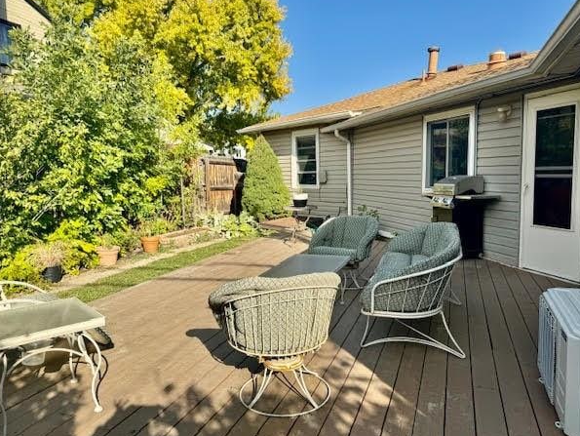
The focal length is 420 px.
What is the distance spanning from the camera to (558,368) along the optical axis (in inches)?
82.8

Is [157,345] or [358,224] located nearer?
[157,345]

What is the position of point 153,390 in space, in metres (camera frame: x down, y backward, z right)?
(1.08, -2.60, -0.85)

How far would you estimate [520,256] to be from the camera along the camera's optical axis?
17.4 feet

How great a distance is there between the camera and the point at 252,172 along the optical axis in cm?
983

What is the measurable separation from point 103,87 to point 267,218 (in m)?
4.81

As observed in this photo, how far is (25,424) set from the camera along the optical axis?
7.43 feet

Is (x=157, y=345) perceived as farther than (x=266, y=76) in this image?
No

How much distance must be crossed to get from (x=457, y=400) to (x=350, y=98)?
1064 cm

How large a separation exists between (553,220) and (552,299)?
289cm

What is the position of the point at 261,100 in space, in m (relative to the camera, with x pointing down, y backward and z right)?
(-4.90, -17.57, -1.19)

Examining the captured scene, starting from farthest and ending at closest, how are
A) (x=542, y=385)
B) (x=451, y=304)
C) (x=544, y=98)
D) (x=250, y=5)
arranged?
(x=250, y=5), (x=544, y=98), (x=451, y=304), (x=542, y=385)

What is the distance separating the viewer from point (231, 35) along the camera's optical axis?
16.1 m

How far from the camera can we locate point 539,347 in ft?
8.49

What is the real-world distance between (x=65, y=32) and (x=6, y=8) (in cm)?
849

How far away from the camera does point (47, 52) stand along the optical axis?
6.02 meters

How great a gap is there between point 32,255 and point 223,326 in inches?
157

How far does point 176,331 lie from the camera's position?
3.62m

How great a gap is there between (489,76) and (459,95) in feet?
1.87

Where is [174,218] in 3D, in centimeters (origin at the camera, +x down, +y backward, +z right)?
(2, -868, -239)

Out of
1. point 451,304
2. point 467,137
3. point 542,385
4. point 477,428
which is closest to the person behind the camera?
point 477,428

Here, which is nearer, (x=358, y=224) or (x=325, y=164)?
(x=358, y=224)

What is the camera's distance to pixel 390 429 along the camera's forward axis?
7.01 feet
